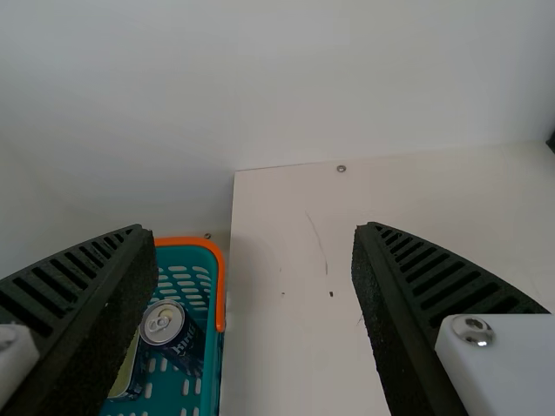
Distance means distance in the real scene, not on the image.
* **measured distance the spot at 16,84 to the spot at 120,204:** 23.8cm.
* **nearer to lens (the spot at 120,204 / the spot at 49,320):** The spot at 49,320.
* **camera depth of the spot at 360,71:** 42.6cm.
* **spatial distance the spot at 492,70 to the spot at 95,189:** 62.0cm.
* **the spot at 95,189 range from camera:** 57.4cm.
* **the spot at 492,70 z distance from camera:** 42.7cm.
